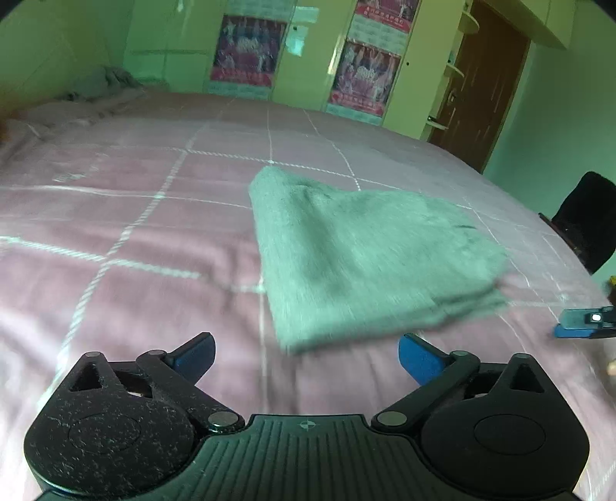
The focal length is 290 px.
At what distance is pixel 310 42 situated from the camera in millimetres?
1430

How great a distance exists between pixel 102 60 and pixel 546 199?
11.947ft

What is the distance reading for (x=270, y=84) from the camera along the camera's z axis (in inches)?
62.53

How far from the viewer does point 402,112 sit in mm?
1852

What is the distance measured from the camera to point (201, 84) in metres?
1.491

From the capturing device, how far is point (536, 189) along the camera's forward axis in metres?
2.186

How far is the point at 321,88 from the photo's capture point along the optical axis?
5.447 feet

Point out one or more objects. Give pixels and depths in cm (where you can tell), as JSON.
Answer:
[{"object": "wide bed", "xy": [153, 216]}, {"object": "dark brown wooden door", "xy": [488, 84], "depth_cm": 206.2}, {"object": "black chair", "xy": [585, 219]}]

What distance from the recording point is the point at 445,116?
232.8 cm

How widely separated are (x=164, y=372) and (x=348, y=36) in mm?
2073

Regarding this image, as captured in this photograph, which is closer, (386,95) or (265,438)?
(265,438)

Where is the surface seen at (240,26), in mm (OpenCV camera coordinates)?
(-402, -1487, 1279)

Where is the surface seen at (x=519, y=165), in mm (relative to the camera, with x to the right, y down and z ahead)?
(2323, -1123, 2371)

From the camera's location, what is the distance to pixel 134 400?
61mm

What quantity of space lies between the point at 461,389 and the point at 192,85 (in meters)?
2.007

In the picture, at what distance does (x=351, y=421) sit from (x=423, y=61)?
2.309 metres

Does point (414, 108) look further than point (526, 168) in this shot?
No

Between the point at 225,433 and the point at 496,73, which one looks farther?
the point at 496,73
